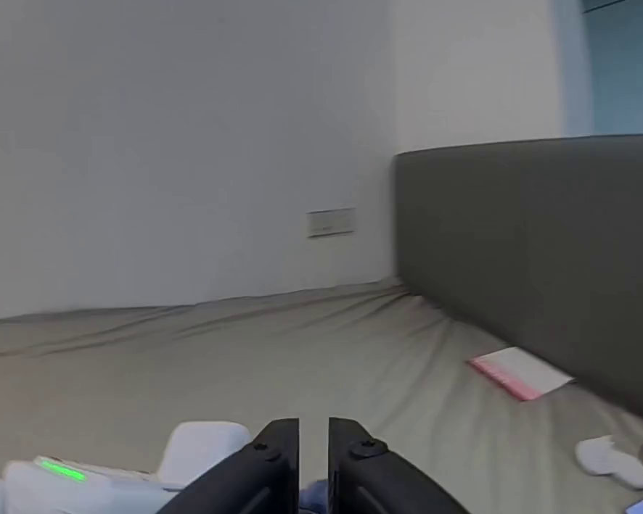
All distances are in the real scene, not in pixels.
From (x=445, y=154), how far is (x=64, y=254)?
1342mm

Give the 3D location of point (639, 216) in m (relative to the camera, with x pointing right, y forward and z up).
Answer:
(0.547, 0.572, 0.067)

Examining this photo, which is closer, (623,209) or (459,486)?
(459,486)

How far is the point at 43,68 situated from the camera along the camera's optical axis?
115.9cm

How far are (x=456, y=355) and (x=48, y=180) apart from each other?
1.427m

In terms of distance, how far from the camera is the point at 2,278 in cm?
124.2

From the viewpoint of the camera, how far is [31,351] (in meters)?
1.013

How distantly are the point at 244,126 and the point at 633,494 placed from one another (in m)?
1.470

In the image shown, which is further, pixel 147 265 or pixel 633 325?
pixel 147 265

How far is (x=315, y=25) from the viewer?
1.397m

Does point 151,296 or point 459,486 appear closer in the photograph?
point 459,486

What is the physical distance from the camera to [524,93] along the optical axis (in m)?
0.874

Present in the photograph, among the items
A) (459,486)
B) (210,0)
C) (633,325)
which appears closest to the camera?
(459,486)

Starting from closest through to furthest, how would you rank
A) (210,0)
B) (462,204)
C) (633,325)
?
1. (633,325)
2. (462,204)
3. (210,0)

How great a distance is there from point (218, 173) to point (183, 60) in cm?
43.4

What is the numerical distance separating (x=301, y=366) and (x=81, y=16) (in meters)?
1.416

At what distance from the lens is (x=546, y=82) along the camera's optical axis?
2.606 feet

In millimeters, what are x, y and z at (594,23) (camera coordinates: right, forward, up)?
(3332, 3744, 2803)

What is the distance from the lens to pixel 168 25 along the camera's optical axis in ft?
4.129

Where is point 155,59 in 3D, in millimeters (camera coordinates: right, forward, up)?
(-585, 1272, 701)

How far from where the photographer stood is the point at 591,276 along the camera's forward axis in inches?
27.25

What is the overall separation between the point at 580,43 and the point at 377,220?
98.8cm

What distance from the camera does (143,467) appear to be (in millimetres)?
594
